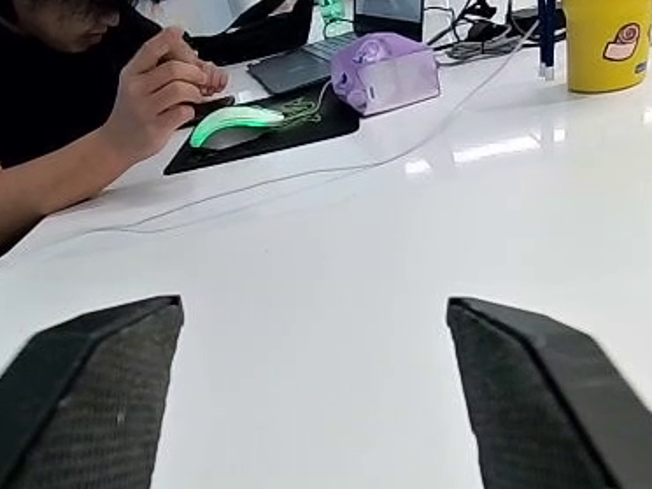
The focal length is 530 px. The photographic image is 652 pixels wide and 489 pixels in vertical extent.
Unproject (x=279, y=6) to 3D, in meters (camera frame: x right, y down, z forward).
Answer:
(-0.102, -0.516, 1.183)

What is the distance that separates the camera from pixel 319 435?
0.229m

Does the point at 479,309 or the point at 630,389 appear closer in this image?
the point at 630,389

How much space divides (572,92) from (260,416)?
18.38 inches

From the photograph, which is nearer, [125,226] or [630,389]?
[630,389]

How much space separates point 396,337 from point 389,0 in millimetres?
814

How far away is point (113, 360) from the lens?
71mm

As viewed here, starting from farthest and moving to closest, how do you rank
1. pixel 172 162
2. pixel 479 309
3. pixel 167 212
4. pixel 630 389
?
pixel 172 162 > pixel 167 212 > pixel 479 309 > pixel 630 389

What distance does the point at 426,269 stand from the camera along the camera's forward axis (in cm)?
32.7

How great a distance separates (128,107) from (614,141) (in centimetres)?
46.6

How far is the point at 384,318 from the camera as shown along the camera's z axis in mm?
293

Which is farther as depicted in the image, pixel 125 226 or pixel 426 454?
pixel 125 226

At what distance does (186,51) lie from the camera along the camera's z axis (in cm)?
58.6

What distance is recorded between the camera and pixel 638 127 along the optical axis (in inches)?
17.15

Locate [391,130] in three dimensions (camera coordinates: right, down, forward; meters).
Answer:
(0.070, -0.121, 0.576)

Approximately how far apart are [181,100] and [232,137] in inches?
4.15

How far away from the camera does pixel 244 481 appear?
0.216 meters

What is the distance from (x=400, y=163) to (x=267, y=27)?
80.3 cm

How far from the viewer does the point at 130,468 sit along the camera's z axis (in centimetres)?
7.5

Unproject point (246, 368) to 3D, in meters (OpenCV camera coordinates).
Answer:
(-0.043, 0.067, 0.280)

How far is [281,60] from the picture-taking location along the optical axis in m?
1.053

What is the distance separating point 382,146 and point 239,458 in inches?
15.00

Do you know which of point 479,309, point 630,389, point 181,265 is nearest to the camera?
point 630,389
